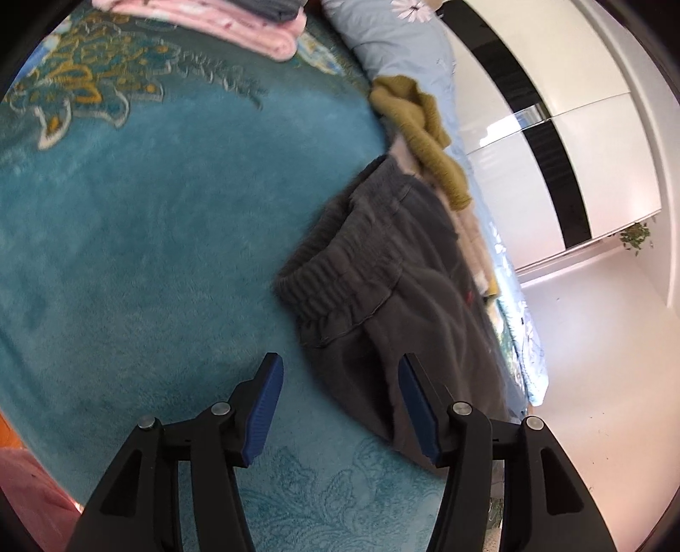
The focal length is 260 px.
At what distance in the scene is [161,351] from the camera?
8.6 centimetres

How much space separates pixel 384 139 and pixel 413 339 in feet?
1.27

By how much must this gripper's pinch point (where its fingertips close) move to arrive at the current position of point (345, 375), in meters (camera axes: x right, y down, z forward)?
(0.004, 0.012, 0.011)

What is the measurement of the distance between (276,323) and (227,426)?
0.07 m

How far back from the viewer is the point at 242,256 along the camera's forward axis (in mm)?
124

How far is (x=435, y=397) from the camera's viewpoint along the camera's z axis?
0.264 ft

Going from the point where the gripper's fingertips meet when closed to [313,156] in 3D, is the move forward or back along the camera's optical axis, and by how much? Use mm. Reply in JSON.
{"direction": "forward", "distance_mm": 74}

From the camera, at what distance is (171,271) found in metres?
0.10

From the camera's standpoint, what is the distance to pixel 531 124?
2.56 meters

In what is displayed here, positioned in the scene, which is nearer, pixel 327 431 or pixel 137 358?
pixel 137 358

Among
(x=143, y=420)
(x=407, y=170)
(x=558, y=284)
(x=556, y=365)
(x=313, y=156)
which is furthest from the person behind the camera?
(x=558, y=284)

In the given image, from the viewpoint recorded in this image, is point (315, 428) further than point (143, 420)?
Yes

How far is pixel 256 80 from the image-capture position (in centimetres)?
18.1

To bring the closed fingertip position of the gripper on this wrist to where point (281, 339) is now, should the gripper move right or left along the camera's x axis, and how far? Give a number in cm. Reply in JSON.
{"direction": "left", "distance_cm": 2.9}

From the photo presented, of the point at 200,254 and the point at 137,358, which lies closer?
the point at 137,358

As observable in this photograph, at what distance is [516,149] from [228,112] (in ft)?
6.37

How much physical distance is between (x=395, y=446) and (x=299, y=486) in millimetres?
78

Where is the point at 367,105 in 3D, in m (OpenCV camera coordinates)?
(0.056, -0.362, 0.413)

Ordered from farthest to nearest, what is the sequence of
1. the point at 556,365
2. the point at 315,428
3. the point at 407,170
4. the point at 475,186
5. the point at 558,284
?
the point at 558,284 > the point at 556,365 > the point at 475,186 > the point at 407,170 > the point at 315,428

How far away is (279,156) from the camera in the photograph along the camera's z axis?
0.557ft

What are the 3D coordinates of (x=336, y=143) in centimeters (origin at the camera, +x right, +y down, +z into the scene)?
(-0.3, -16.0, 25.0)

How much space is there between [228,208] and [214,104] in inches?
3.73

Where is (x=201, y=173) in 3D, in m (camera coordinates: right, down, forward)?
(-0.074, -0.064, 0.117)

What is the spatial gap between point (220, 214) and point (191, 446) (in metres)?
0.11

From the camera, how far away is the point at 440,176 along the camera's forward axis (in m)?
0.35

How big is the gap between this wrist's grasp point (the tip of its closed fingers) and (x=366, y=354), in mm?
24

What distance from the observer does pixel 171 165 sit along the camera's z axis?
0.336ft
